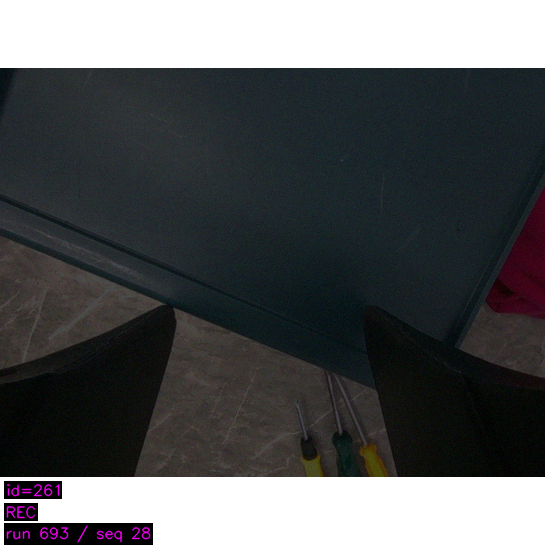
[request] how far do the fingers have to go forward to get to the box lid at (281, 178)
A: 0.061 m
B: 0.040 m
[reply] B
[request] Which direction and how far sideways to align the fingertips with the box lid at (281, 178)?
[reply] 0.006 m to the right
